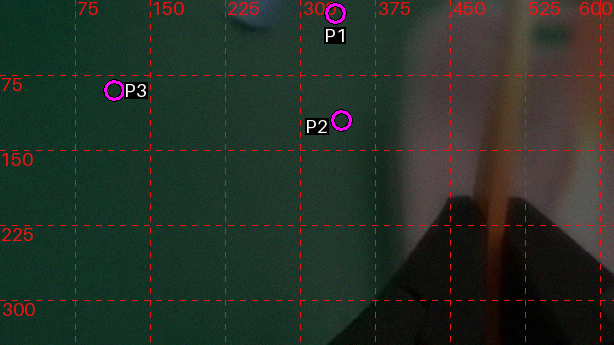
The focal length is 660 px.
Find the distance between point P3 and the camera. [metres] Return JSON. {"answer_m": 0.317}
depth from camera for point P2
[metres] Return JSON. {"answer_m": 0.323}
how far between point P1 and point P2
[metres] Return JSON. {"answer_m": 0.059}
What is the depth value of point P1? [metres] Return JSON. {"answer_m": 0.337}
